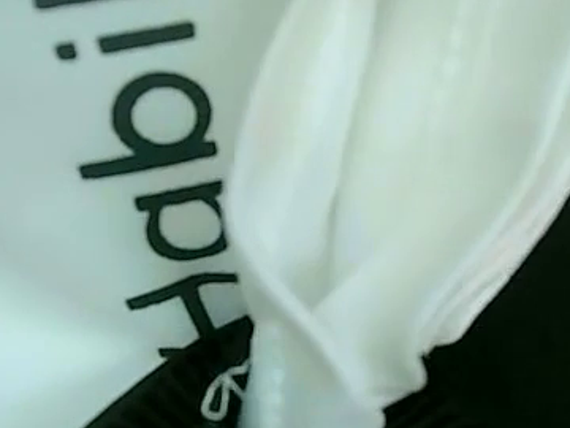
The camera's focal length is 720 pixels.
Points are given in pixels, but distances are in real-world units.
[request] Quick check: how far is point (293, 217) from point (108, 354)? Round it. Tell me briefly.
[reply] 6 cm or so.
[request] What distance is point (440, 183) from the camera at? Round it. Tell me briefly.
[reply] 13 cm.
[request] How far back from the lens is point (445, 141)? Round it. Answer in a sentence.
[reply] Point (445, 141) sits about 13 cm away.
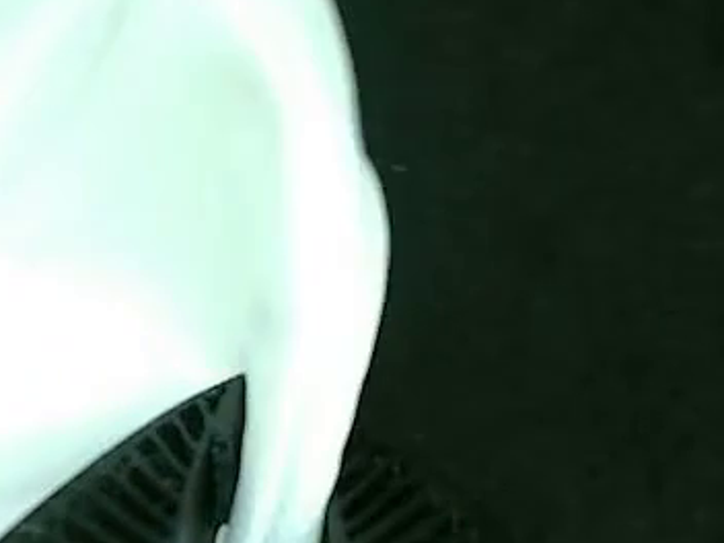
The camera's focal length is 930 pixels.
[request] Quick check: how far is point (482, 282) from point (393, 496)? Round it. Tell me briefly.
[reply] 5 cm or so.
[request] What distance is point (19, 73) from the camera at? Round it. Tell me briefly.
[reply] 14 cm.
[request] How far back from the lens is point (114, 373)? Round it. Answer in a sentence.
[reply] Point (114, 373) sits about 14 cm away.
